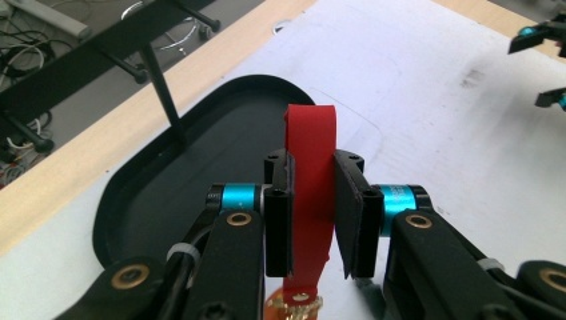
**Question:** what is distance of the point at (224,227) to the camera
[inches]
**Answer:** approximately 2.7 in

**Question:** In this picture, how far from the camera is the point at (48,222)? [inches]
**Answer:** approximately 12.3 in

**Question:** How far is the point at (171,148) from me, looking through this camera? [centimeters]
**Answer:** approximately 35.5 cm

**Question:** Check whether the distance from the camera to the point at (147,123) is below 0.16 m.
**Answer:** no

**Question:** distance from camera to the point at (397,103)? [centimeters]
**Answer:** approximately 42.3 cm

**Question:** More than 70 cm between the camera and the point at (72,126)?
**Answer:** yes

